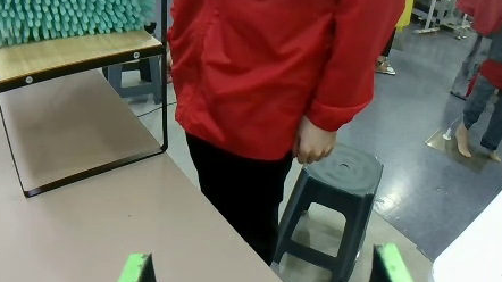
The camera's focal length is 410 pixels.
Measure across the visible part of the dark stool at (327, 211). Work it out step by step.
Physical size: about 42.5 cm
Opposite edges: (311, 262), (349, 147)
Apparent size = sqrt((349 - 311)^2 + (262 - 147)^2) = 121 px
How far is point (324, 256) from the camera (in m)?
1.348
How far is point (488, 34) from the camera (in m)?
1.864
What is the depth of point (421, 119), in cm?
250.3
